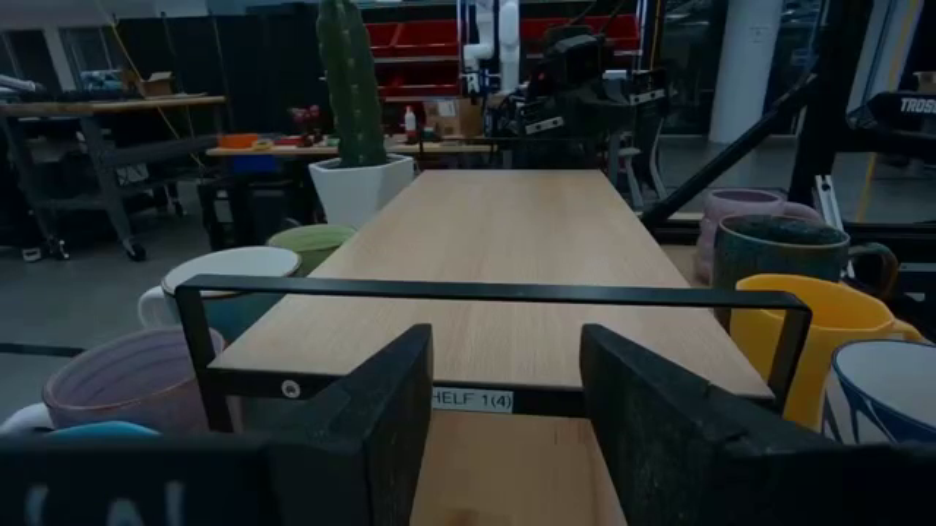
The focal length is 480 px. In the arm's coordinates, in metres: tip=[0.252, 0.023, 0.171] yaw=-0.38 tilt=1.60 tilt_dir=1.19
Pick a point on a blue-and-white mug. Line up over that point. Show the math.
Blue-and-white mug: at (879, 408)
Where the gripper would land: (511, 470)
Offset right in the picture ≈ 0.167 m
Offset up in the picture ≈ 0.078 m
Picture right, in the arm's axes = (cos(yaw), sin(yaw)) = (cos(-0.38), sin(-0.38)) = (0.929, -0.371)
Picture up, in the arm's axes = (-sin(yaw), cos(yaw)) = (0.371, 0.929)
Move = offset right · picture right + offset up · picture up = 0.167 · (0.929, -0.371) + 0.078 · (0.371, 0.929) = (0.184, 0.011) m
Target = tip + move = (0.252, 0.023) + (0.184, 0.011) = (0.436, 0.034) m
Distance to move = √(0.184² + 0.011²) = 0.184 m
Lined up before the move (within 0.02 m)? 0.184 ≥ 0.02, so no
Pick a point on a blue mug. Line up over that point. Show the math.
Blue mug: at (268, 256)
Where the gripper would land: (511, 470)
Offset right in the picture ≈ -0.171 m
Offset up in the picture ≈ 0.253 m
Picture right, in the arm's axes = (cos(yaw), sin(yaw)) = (cos(-0.38), sin(-0.38)) = (0.929, -0.371)
Picture up, in the arm's axes = (-sin(yaw), cos(yaw)) = (0.371, 0.929)
Move = offset right · picture right + offset up · picture up = -0.171 · (0.929, -0.371) + 0.253 · (0.371, 0.929) = (-0.065, 0.298) m
Target = tip + move = (0.252, 0.023) + (-0.065, 0.298) = (0.187, 0.321) m
Distance to move = √((-0.065)² + 0.298²) = 0.305 m
Lined up before the move (within 0.02 m)? 0.305 ≥ 0.02, so no
